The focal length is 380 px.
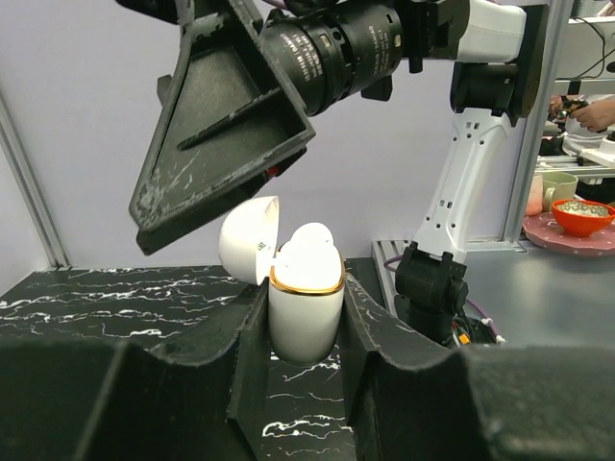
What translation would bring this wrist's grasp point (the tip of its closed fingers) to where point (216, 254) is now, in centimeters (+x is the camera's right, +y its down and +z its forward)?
(-20.0, 2.7, 67.2)

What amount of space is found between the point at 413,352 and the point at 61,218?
0.952m

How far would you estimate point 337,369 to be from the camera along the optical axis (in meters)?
0.520

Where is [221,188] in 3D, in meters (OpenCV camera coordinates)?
(-0.036, -0.019, 0.154)

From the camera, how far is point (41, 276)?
790 mm

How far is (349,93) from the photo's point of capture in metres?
0.247

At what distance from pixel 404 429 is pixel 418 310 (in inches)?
18.94

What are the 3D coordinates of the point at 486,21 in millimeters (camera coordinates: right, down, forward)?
(171, -205, 357)

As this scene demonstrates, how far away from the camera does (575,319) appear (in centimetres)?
58.0

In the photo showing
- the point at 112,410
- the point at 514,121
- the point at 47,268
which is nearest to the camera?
the point at 112,410

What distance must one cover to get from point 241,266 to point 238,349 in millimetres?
35

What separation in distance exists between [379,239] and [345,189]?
0.472 ft

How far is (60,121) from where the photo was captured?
737mm

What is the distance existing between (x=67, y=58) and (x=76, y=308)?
46.4 centimetres

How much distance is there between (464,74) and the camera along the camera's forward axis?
0.464m

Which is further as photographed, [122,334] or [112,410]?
[122,334]

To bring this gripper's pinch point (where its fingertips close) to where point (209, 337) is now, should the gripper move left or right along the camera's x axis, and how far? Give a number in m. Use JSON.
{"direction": "left", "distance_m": 0.020}

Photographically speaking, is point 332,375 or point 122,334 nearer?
point 332,375

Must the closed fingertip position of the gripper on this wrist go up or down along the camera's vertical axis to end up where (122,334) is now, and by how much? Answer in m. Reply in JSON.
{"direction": "down", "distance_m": 0.145}

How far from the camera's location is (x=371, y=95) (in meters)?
0.292

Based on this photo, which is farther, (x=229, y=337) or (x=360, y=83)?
(x=360, y=83)

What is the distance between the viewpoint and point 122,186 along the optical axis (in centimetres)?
79.5

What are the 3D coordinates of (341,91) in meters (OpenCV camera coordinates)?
(0.021, -0.090, 0.237)

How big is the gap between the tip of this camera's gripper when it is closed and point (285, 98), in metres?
0.077

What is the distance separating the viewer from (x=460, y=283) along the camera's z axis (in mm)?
478

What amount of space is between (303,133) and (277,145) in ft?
0.044

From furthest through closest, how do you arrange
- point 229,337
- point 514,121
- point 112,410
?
1. point 514,121
2. point 229,337
3. point 112,410
